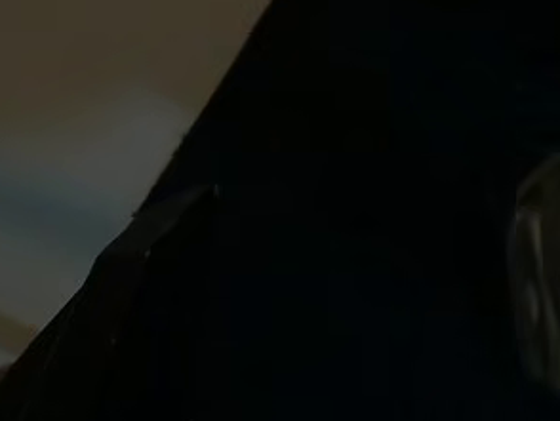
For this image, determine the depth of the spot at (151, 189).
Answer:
About 0.691 m
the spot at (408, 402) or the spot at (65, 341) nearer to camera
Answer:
The spot at (65, 341)
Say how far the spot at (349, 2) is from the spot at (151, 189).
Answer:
About 0.233 m
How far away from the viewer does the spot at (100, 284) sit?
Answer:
About 0.086 m
